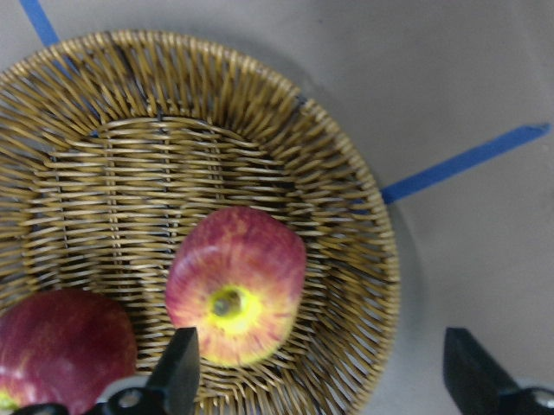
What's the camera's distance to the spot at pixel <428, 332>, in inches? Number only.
10.7
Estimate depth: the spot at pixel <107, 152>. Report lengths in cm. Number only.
24.2
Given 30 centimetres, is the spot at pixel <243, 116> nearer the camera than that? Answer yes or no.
yes
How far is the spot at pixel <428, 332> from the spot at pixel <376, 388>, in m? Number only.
0.056
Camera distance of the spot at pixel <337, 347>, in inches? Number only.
9.9
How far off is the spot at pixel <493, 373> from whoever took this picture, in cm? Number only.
11.0
